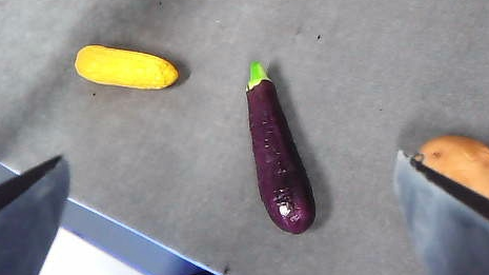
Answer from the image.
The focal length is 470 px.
**Compute the distance along the gripper's forward axis from the finger tips to the sweet potato at (472, 170). Answer in m. A rough figure will do.**
0.18 m along the approach axis.

**In the eye-in-hand camera, how far vertically is the sweet potato at (472, 170) from the gripper's approach line, in m? A rough figure will do.**
The sweet potato at (472, 170) is 0.12 m down.

**What is the lateral distance, with direction, from the gripper tips to the sweet potato at (472, 170), in m? A rough figure will do.**
0.17 m to the right to line up with the sweet potato at (472, 170).

